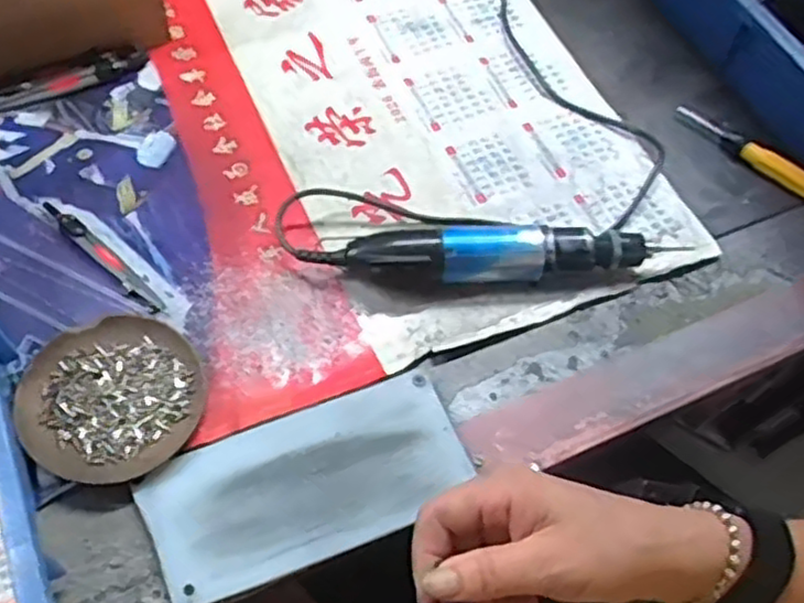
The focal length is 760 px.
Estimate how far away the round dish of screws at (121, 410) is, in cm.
48.5
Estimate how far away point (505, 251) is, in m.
0.512
